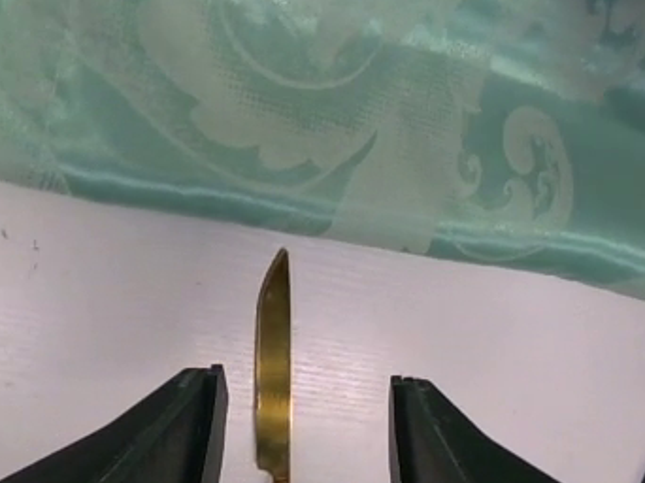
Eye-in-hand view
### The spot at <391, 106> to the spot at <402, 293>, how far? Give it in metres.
About 0.087 meters.

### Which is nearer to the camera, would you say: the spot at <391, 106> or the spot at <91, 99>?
The spot at <91, 99> is closer to the camera.

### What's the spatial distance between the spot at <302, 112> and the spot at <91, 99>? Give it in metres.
Close to 0.077 meters.

